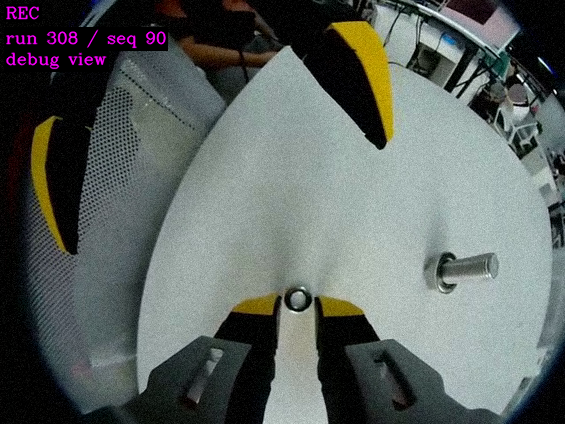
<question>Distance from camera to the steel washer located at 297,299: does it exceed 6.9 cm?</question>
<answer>yep</answer>
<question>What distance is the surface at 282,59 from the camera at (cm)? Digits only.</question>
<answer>21</answer>
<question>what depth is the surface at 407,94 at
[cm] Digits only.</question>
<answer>20</answer>
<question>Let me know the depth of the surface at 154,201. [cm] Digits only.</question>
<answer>14</answer>
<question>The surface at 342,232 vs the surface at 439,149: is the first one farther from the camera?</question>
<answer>nope</answer>
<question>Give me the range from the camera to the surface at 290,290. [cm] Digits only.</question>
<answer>12</answer>
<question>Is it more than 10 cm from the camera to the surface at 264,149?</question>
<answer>yep</answer>
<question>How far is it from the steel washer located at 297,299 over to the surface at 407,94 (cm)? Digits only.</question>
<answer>30</answer>
